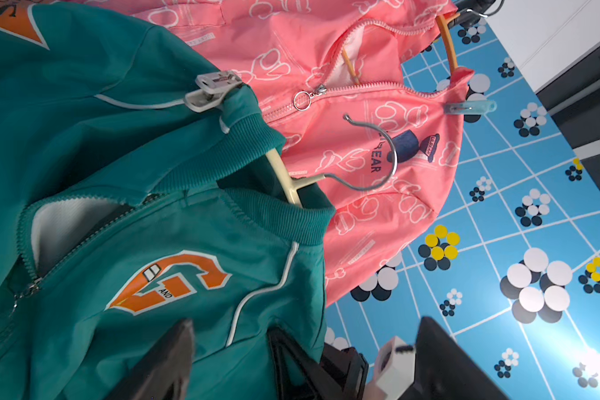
| the green jacket sideways correction | 13.4 centimetres to the left |
| TCP to the green jacket along tool axis | 9.5 centimetres |
